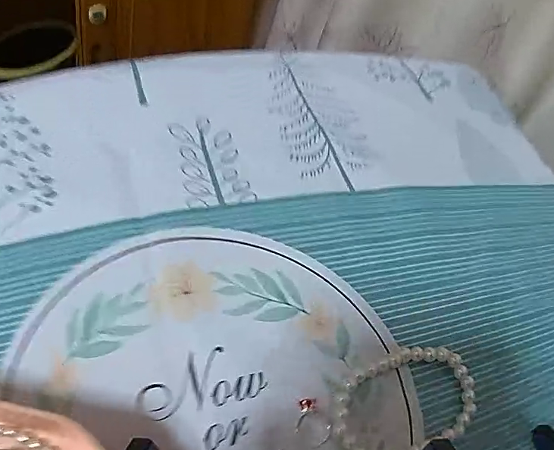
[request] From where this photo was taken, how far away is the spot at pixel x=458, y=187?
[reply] 31.0 cm
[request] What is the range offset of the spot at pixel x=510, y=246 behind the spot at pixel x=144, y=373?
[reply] 9.8 cm
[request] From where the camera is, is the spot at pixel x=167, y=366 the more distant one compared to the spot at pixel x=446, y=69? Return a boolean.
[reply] false
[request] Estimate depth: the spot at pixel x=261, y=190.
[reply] 26.5 cm
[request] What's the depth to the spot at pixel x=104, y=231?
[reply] 22.9 cm
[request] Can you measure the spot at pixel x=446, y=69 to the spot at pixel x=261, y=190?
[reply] 25.2 cm
